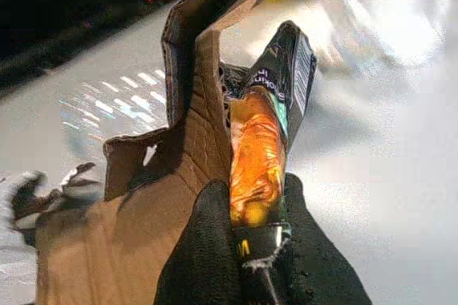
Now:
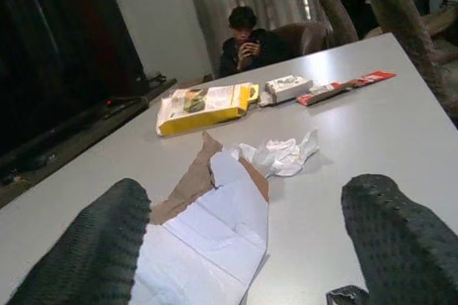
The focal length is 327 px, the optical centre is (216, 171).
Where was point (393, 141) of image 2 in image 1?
out of view
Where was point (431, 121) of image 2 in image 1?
out of view
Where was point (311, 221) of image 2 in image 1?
[452, 104]
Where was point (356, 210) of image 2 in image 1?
on the gripper
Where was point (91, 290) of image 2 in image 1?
on the gripper
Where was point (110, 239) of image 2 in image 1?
on the gripper
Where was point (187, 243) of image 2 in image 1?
hidden
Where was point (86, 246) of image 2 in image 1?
on the gripper
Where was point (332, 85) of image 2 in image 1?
out of view
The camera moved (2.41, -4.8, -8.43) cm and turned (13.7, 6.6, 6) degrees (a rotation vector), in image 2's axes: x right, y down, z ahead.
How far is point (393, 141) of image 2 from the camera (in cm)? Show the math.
In image 1: out of view, so can't triangulate
Depth by eye ≈ 35.4 cm
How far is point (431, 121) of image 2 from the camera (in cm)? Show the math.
In image 1: out of view, so can't triangulate
Depth by eye ≈ 36.8 cm
